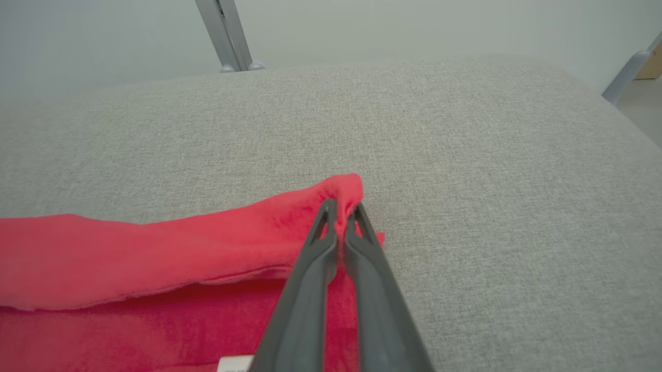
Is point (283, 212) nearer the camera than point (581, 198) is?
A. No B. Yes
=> B
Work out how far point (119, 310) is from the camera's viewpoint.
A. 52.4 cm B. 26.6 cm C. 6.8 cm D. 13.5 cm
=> D
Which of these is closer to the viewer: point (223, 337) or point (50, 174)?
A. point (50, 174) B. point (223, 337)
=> B
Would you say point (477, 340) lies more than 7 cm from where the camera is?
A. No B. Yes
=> B
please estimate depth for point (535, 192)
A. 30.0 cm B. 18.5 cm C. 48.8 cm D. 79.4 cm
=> B
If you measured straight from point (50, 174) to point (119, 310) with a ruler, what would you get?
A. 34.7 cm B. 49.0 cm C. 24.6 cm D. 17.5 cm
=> D
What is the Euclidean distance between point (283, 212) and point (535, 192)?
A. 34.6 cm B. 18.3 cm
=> B
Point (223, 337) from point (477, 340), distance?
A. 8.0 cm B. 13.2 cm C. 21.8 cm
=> B
